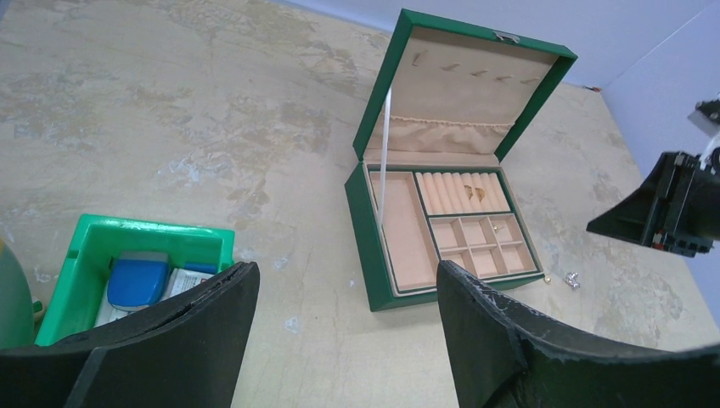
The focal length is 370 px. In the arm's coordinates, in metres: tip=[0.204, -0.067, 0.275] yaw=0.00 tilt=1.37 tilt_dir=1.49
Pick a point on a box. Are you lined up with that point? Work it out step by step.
Box: at (473, 76)
Going straight down, the gripper lands at: (263, 356)
Offset right in the image ~ 0.176 m
Offset up in the image ~ 0.286 m
Image right, in the arm's axes = (cos(yaw), sin(yaw)) = (cos(0.00), sin(0.00)) = (1.000, 0.000)
Image up, in the arm's axes = (-sin(yaw), cos(yaw)) = (0.000, 1.000)
Move = offset right * image right + offset up * image up = 0.176 * (1.000, 0.000) + 0.286 * (0.000, 1.000) = (0.176, 0.286) m
New position = tip + move = (0.204, -0.067) + (0.176, 0.286) = (0.380, 0.219) m
Distance to move = sqrt(0.176**2 + 0.286**2) = 0.336 m
Lined up (within 0.02 m)? 0.336 >= 0.02, so no
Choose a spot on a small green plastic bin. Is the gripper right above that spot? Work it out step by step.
Small green plastic bin: at (106, 235)
Going straight down, the gripper lands at: (263, 356)
Offset right in the image ~ -0.149 m
Offset up in the image ~ 0.079 m
Image right, in the arm's axes = (cos(yaw), sin(yaw)) = (cos(0.00), sin(0.00)) = (1.000, 0.000)
Image up, in the arm's axes = (-sin(yaw), cos(yaw)) = (0.000, 1.000)
Move = offset right * image right + offset up * image up = -0.149 * (1.000, 0.000) + 0.079 * (0.000, 1.000) = (-0.149, 0.079) m
New position = tip + move = (0.204, -0.067) + (-0.149, 0.079) = (0.055, 0.012) m
Distance to move = sqrt((-0.149)**2 + 0.079**2) = 0.169 m
Lined up (within 0.02 m)? 0.169 >= 0.02, so no
